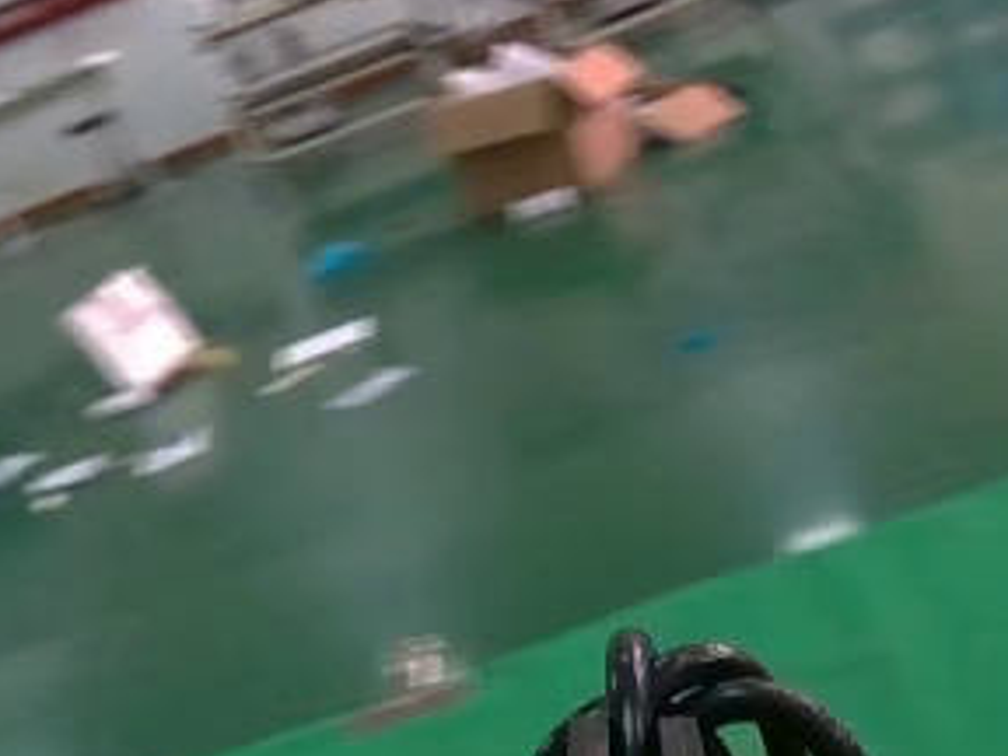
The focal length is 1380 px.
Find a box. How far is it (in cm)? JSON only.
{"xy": [523, 138], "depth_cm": 441.8}
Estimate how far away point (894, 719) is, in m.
0.612
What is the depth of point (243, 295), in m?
5.047
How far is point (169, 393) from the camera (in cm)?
429.3
